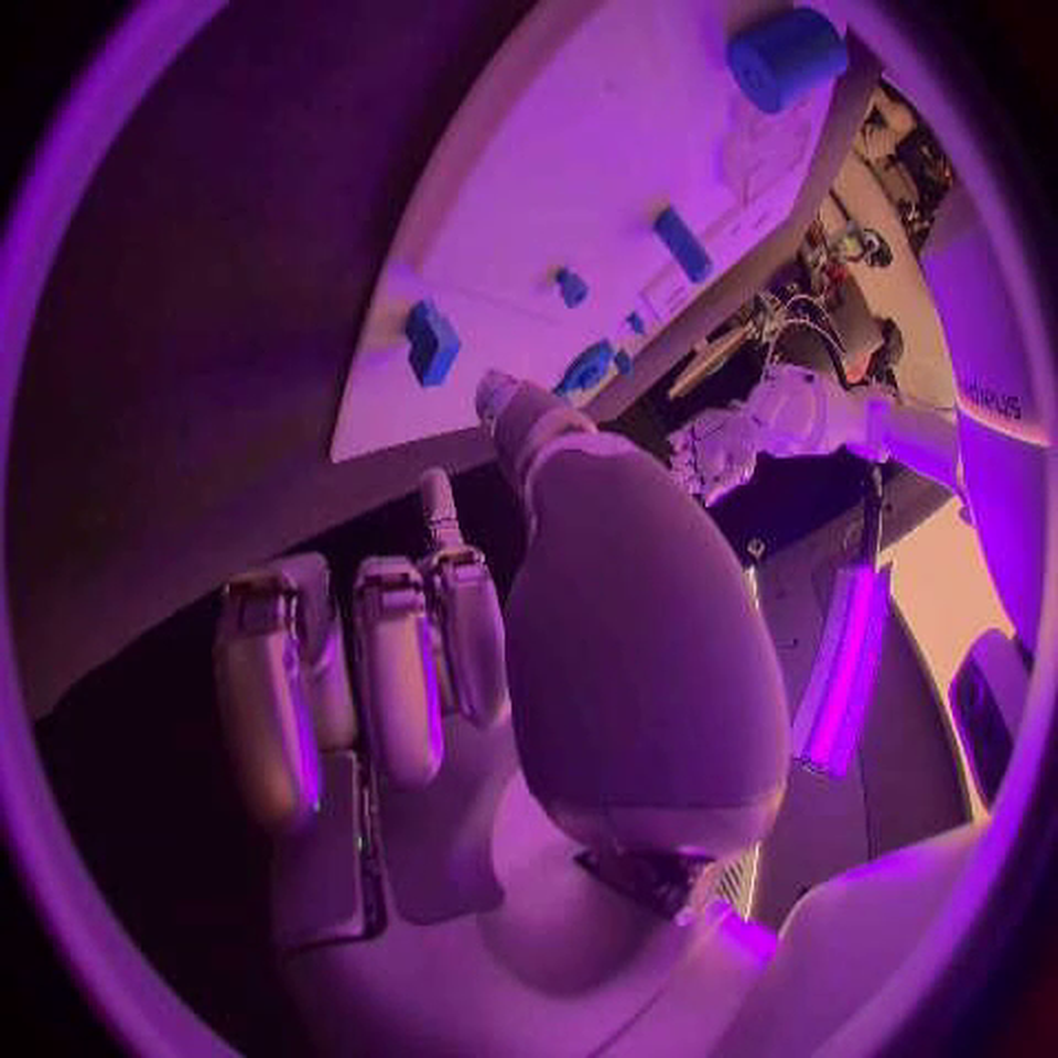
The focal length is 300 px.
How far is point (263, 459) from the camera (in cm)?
12.0
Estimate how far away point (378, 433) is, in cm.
17.5
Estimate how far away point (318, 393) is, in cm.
11.9
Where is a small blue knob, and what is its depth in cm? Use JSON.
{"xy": [435, 342], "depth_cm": 10.7}
